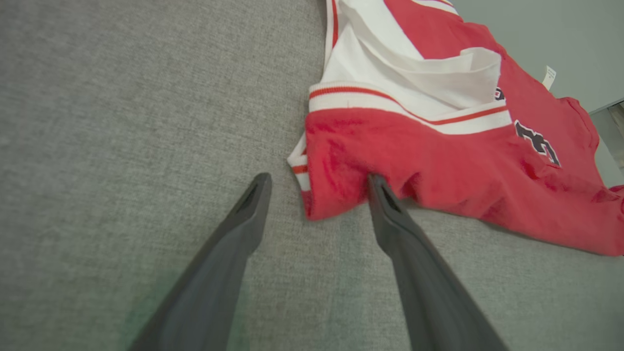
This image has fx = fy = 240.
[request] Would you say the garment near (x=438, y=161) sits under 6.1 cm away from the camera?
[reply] no
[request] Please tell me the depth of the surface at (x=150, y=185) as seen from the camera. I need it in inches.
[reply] 3.4 in, roughly.
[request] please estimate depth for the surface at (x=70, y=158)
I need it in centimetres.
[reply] I'd say 7.9 cm.
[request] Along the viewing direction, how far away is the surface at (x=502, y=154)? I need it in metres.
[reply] 0.169 m, roughly.
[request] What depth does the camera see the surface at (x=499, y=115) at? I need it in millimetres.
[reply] I'd estimate 166 mm.
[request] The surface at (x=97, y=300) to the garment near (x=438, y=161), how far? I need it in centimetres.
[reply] That's roughly 15.3 cm.
